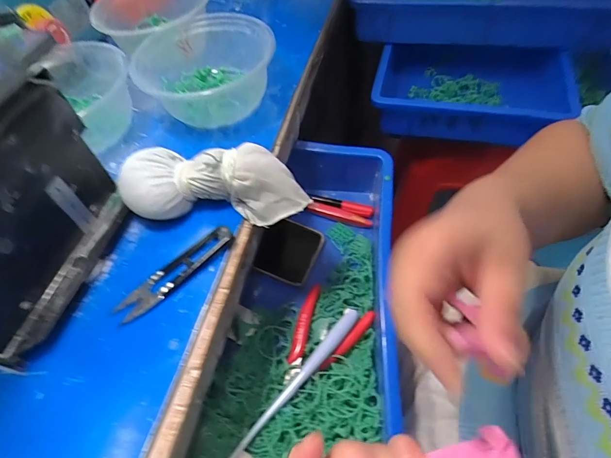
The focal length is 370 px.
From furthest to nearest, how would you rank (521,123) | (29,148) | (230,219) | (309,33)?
(309,33) > (521,123) > (230,219) > (29,148)

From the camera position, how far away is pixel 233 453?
12.63 inches

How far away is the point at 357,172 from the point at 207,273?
25.6 cm

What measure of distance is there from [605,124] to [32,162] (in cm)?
40.7

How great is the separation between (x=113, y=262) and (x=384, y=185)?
11.08 inches

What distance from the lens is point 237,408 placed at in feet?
1.148

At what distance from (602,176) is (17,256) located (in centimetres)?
42.5

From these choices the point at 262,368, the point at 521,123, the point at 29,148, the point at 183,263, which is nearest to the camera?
the point at 29,148

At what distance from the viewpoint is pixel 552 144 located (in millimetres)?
306

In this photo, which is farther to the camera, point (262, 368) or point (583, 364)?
point (262, 368)

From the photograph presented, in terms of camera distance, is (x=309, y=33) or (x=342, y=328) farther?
(x=309, y=33)

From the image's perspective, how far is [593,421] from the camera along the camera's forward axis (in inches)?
7.50

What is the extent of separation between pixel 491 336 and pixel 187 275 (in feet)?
0.684

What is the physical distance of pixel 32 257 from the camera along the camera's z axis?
257mm

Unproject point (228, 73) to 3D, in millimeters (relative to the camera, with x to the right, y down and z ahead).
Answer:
(-85, -172, 413)

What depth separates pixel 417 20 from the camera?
59.3cm

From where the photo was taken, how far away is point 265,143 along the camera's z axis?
0.364m

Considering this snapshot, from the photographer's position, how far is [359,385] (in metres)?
0.353

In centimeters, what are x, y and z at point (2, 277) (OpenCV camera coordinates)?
(-19.3, 3.1, 23.8)

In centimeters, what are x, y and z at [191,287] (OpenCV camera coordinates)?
(-8.5, 4.4, 28.1)

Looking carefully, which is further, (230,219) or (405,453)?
(230,219)

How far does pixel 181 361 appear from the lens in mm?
250

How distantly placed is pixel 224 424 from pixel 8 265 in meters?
0.216
